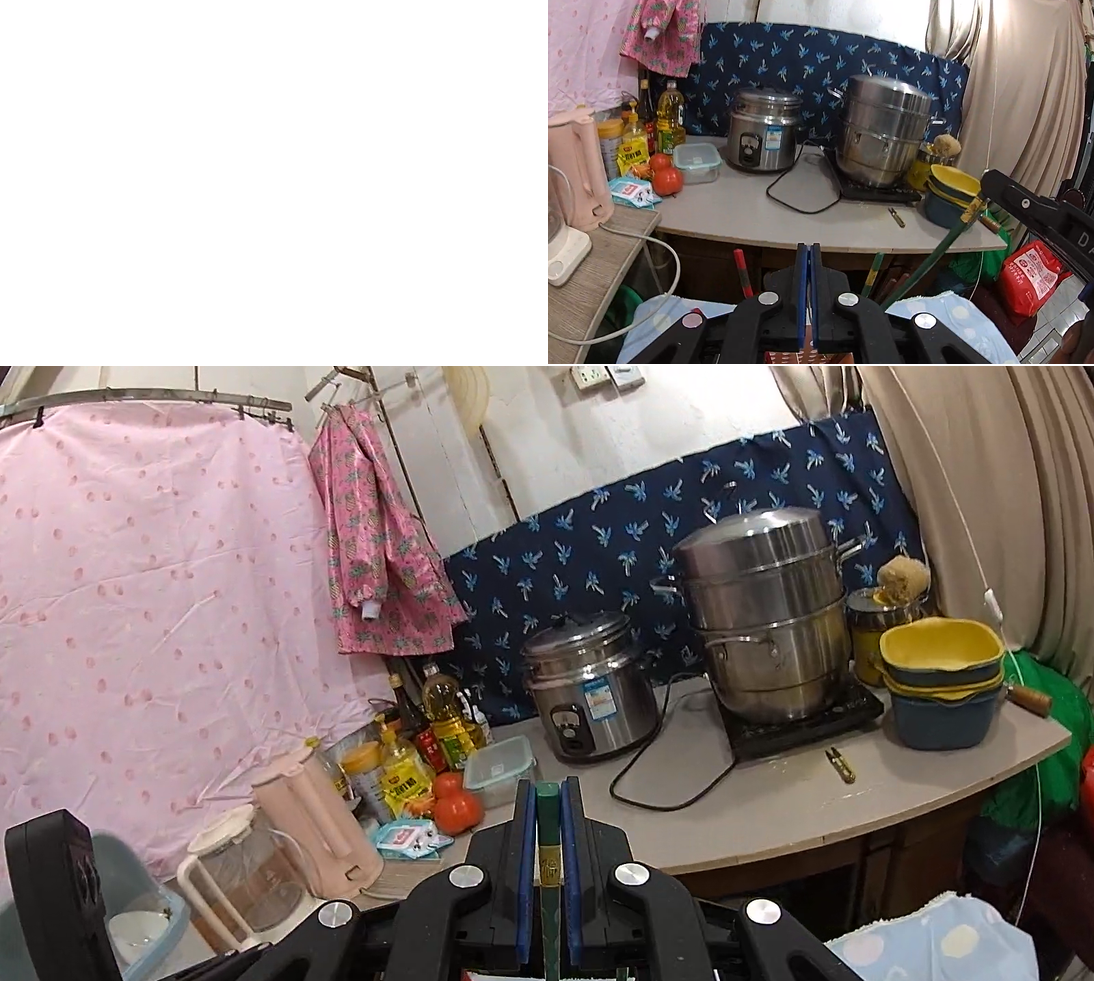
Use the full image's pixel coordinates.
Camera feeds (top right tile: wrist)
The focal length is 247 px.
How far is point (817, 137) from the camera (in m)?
1.102
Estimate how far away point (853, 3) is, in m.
0.879
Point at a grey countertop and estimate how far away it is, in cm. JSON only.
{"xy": [736, 212], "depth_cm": 60.7}
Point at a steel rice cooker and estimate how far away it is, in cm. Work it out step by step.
Position in the image: (764, 136)
Edges: (758, 172), (767, 88)
Apparent size = sqrt((767 - 758)^2 + (172 - 88)^2) = 84 px
Actual size: about 26.7 cm
Distance = focal length * actual size / apparent size = 247 * 26.7 / 84 = 78.5 cm
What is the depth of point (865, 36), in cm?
85.3
